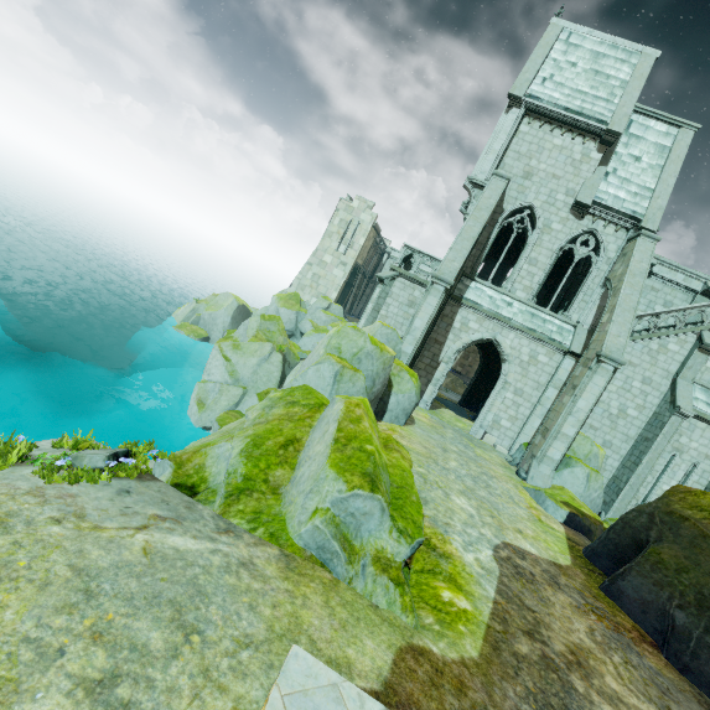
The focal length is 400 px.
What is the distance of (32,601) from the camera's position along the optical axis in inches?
116

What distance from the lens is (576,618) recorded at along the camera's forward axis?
721cm

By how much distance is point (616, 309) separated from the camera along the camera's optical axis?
52.8 ft

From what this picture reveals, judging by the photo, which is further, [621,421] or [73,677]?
[621,421]

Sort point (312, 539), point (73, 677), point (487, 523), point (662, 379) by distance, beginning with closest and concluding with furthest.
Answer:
point (73, 677) < point (312, 539) < point (487, 523) < point (662, 379)

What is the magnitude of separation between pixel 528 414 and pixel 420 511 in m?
15.2

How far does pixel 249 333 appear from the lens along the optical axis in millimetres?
26917

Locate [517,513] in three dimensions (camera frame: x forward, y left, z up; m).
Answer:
(11.43, -4.66, -4.58)

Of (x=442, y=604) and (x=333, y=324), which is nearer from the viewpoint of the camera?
(x=442, y=604)

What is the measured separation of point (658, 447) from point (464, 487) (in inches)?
510

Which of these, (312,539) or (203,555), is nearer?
(203,555)

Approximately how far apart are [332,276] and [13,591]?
1742 inches

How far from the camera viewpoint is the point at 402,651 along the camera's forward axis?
431 centimetres

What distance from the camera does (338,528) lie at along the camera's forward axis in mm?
5538

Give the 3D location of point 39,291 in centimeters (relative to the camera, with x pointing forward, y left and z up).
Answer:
(6172, 4994, 990)

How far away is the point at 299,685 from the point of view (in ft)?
10.4

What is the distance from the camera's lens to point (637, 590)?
854 cm

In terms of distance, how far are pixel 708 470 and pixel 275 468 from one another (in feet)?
70.1

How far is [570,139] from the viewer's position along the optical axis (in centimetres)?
1970

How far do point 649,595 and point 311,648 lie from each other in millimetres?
8349

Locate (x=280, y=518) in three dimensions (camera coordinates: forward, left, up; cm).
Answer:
(584, 112, -245)

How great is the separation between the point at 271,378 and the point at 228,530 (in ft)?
69.2

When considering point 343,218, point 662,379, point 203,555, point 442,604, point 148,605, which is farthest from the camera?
point 343,218
